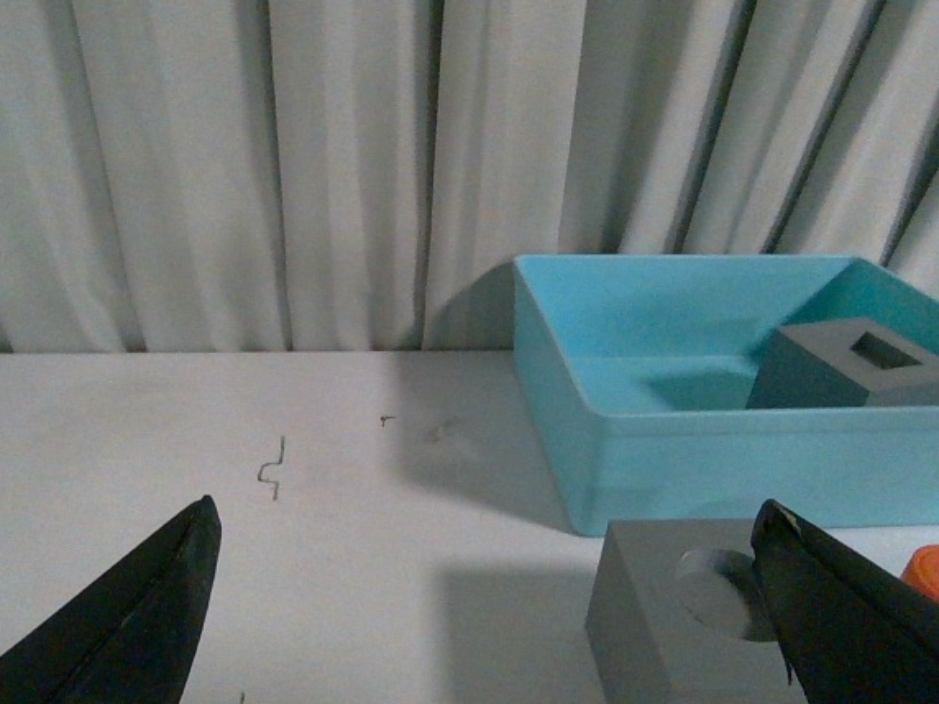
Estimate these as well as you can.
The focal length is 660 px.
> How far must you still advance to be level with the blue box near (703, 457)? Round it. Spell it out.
twenty-two centimetres
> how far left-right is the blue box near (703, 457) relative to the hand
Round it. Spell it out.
right: sixteen centimetres
